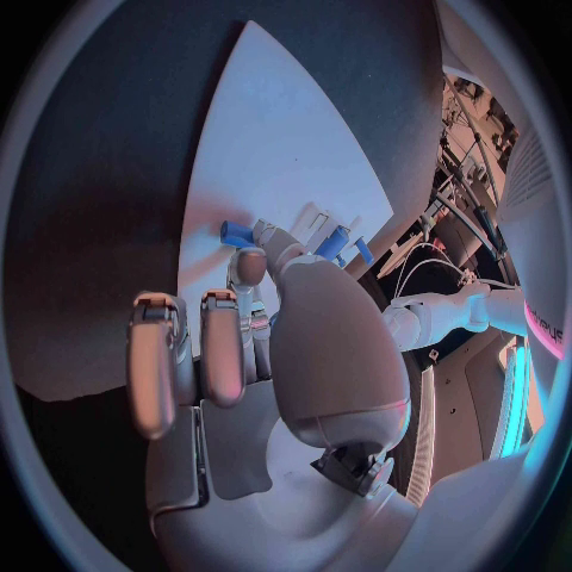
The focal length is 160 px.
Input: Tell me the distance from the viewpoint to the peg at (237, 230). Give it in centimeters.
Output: About 11.8 cm.
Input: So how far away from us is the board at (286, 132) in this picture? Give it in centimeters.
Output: Its depth is about 8.7 cm.
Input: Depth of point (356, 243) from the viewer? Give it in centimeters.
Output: Depth: 28.0 cm.
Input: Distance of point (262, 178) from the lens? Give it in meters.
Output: I'd say 0.105 m.
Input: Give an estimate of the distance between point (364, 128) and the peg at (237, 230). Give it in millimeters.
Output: About 136 mm.
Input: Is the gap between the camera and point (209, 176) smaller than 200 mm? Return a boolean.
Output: true
